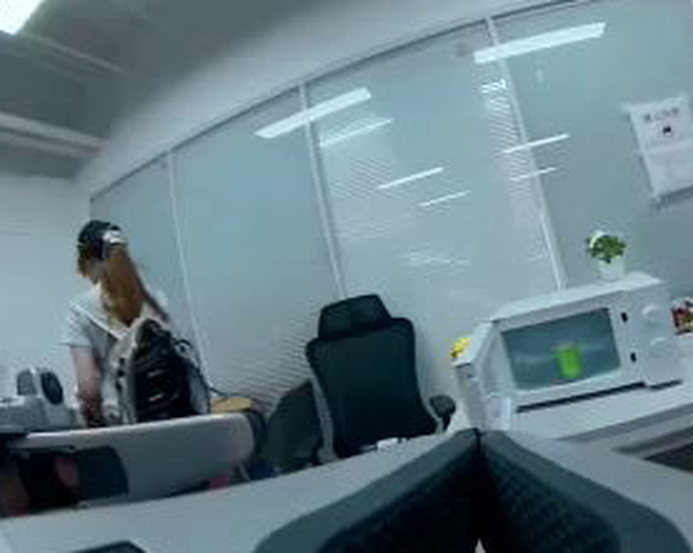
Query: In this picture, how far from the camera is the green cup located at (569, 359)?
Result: 87 cm
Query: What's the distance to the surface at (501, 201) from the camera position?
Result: 171 cm
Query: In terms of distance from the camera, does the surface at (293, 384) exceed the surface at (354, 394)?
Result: yes
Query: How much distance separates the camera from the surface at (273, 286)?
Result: 235 cm
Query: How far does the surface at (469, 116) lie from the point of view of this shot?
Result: 176 cm
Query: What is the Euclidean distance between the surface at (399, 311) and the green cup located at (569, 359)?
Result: 117 cm
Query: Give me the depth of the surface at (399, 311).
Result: 199 cm
